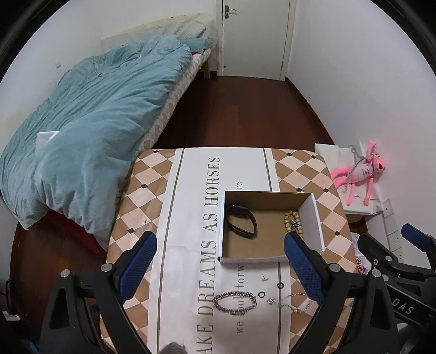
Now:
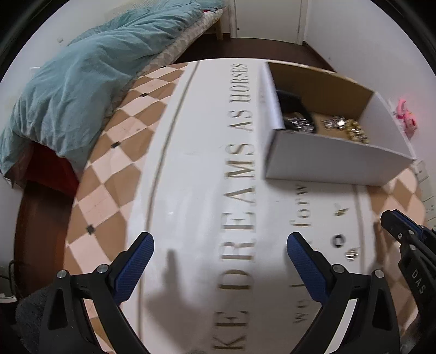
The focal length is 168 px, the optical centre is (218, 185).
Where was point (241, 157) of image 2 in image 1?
[208, 250]
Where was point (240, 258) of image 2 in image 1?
[207, 300]
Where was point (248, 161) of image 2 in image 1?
[212, 252]
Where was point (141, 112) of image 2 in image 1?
[144, 206]
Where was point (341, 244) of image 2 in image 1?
[263, 296]
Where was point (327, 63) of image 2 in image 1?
[306, 102]
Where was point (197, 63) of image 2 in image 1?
[182, 151]
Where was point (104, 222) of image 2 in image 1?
hidden
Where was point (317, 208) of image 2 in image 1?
[249, 277]
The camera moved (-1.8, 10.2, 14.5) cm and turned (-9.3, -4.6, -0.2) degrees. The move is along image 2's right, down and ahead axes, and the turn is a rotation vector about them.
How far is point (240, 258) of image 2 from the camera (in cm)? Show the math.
Match in image 1: (207, 300)
Lens distortion: too large to triangulate
Depth ~ 13.1 cm
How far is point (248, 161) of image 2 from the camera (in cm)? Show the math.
Match in image 1: (212, 252)
Lens distortion: too large to triangulate
Depth ~ 17.0 cm
